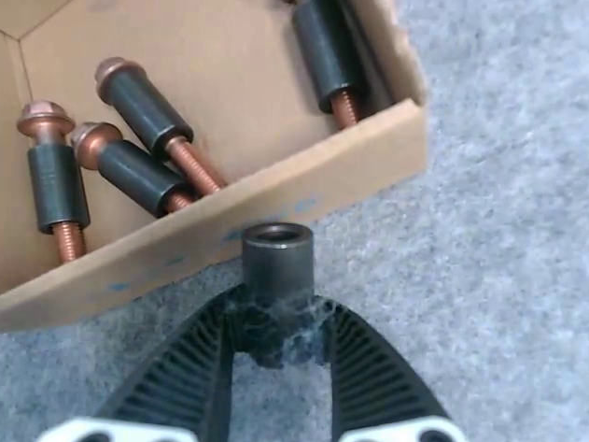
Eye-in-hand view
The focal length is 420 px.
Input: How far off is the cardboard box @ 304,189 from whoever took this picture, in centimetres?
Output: about 11.0 centimetres
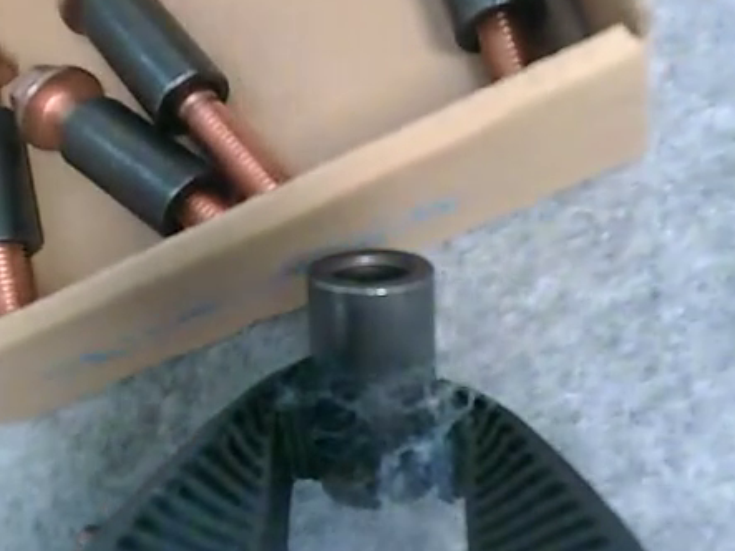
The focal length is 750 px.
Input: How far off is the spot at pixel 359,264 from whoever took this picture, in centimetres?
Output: about 11.2 centimetres
